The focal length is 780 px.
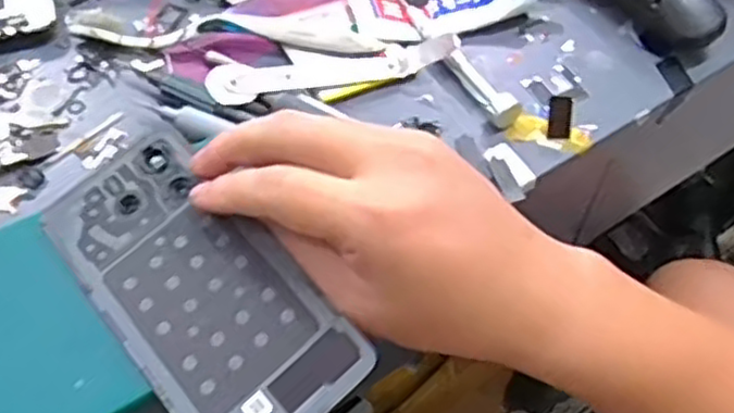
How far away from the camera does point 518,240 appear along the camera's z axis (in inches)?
12.17

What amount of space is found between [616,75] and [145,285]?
11.25 inches

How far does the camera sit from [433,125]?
42.0 centimetres

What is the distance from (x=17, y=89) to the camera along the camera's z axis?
1.392 ft

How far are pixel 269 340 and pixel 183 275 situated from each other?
0.05 m

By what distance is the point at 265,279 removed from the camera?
1.076 ft

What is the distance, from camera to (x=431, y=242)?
11.27 inches

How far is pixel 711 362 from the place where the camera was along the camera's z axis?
1.112ft

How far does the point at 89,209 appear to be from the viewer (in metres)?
0.36

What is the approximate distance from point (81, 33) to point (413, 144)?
239mm

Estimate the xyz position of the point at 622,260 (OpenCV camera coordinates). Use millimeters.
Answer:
(225, 46, 679)

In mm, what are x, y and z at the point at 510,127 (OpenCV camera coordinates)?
(80, -44, 425)

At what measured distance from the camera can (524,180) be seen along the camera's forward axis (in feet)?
1.32

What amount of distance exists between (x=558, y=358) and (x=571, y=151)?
134 mm

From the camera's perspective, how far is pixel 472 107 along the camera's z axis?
16.86 inches

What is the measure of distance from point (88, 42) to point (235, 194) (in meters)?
0.19

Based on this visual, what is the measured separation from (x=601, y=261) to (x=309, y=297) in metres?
0.13

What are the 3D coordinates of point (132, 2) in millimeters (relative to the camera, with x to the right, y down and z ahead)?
(-143, -126, 472)
